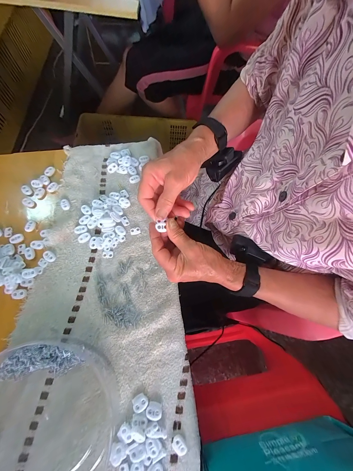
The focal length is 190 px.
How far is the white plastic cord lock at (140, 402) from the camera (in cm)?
27.1
